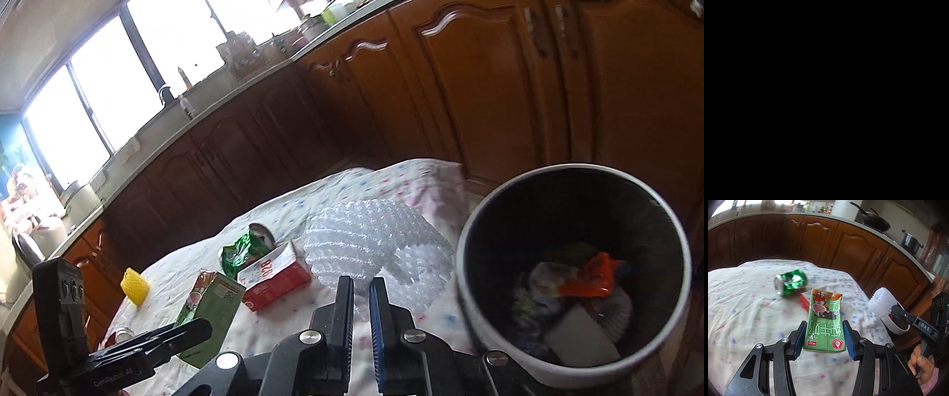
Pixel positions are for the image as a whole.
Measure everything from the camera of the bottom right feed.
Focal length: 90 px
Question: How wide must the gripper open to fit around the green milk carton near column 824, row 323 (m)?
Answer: Somewhere near 0.041 m.

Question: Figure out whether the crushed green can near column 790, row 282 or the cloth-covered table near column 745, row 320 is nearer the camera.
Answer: The cloth-covered table is closer.

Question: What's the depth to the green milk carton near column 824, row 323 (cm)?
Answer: Close to 10.8 cm.

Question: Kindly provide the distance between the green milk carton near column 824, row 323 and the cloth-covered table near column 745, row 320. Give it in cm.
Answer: They're about 16.2 cm apart.

